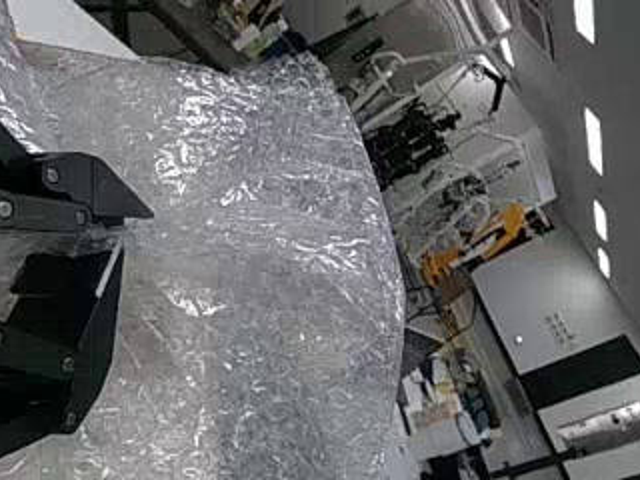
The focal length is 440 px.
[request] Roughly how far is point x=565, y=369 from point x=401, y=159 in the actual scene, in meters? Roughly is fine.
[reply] ~7.92 m
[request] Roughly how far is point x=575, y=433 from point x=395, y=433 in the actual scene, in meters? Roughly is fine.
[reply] ~9.30 m
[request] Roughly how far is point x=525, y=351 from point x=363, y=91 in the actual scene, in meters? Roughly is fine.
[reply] ~8.06 m
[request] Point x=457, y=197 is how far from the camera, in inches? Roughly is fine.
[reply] ~156 in
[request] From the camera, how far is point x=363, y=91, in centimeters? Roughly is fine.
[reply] ~348 cm
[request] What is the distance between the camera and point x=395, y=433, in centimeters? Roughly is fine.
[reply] ~119 cm
